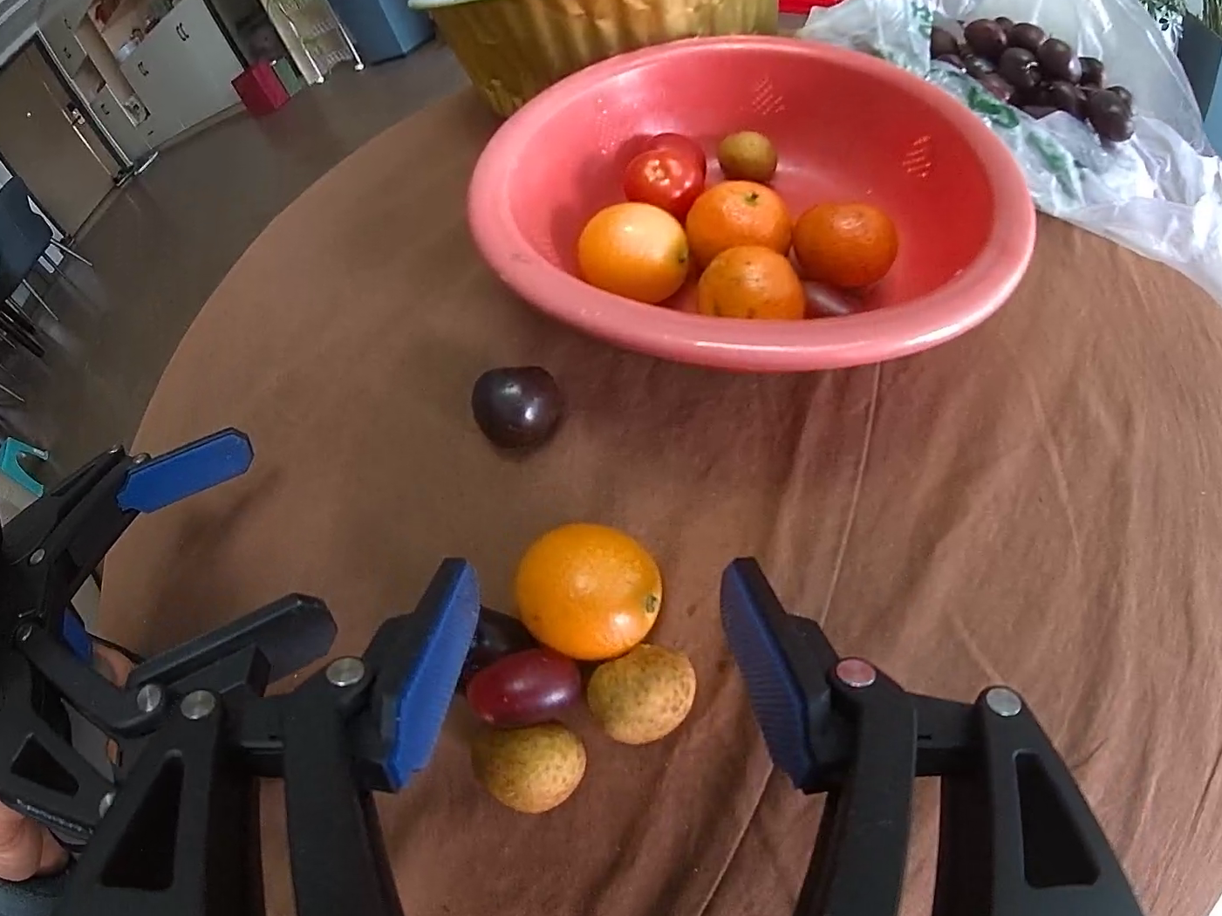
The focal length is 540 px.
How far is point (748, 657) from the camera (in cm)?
9.5
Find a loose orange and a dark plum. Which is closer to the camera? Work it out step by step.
Loose orange: at (589, 592), depth ~ 12.1 cm
Dark plum: at (518, 406), depth ~ 16.7 cm
Compare the depths: 12.1 < 16.7
Answer: loose orange
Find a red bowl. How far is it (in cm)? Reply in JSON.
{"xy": [768, 351], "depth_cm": 11.0}
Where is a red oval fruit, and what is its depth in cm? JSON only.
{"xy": [525, 687], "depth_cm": 11.4}
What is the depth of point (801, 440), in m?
0.16
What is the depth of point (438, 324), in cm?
21.9
